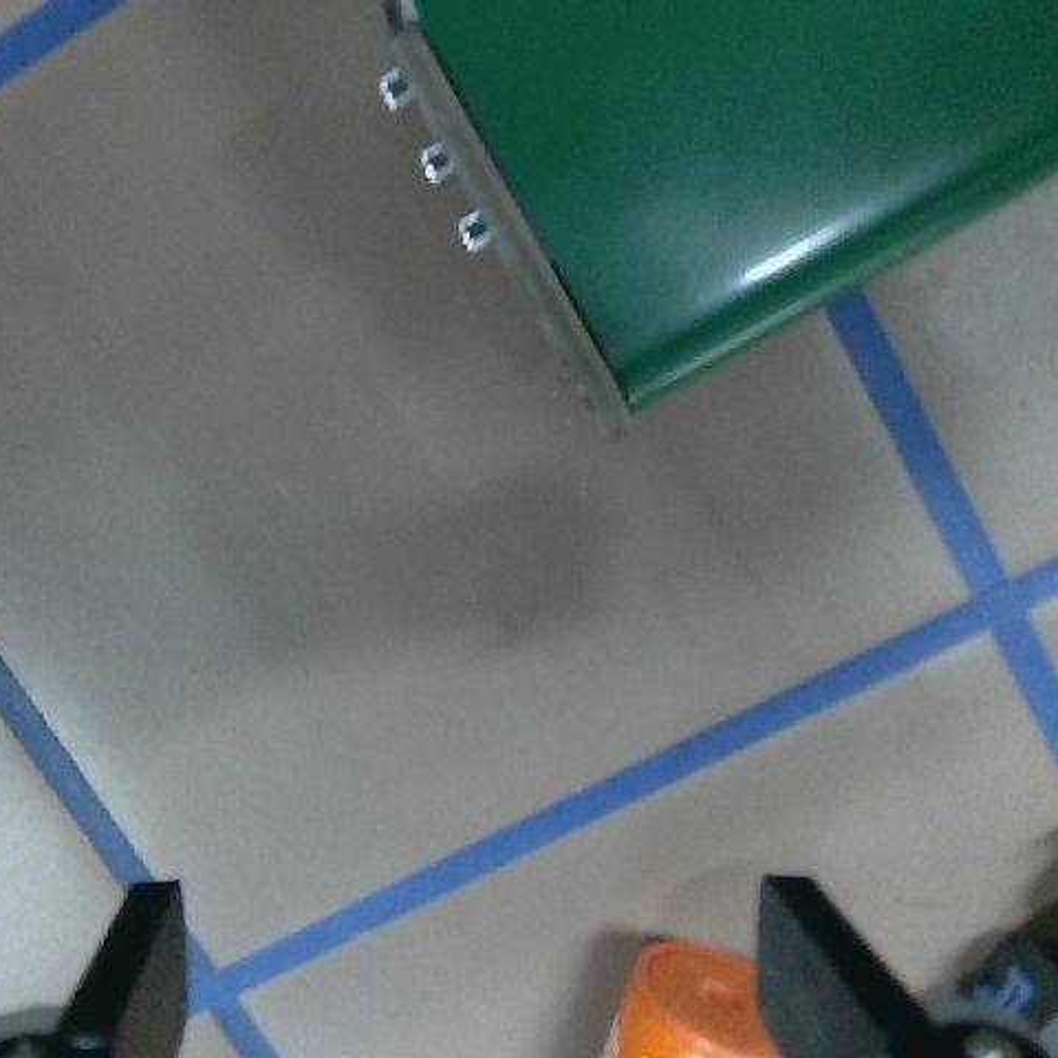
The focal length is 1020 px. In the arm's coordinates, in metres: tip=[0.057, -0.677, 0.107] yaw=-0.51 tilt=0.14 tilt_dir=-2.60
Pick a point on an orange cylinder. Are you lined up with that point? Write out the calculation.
Orange cylinder: pixel (691, 997)
Where the gripper would land: (476, 657)
Offset right in the picture ≈ 0.054 m
Offset up in the picture ≈ -0.081 m
Picture right, in the arm's axes = (cos(yaw), sin(yaw)) = (cos(-0.51), sin(-0.51)) = (0.873, -0.488)
Picture up, in the arm's axes = (-sin(yaw), cos(yaw)) = (0.488, 0.873)
Move = offset right * picture right + offset up * picture up = 0.054 * (0.873, -0.488) + (-0.081) * (0.488, 0.873) = (0.008, -0.097) m
New position = tip + move = (0.057, -0.677) + (0.008, -0.097) = (0.065, -0.774) m
Length of the move = sqrt(0.008^2 + (-0.097)^2) = 0.097 m
Lined up (within 0.02 m)? 0.097 >= 0.02, so no
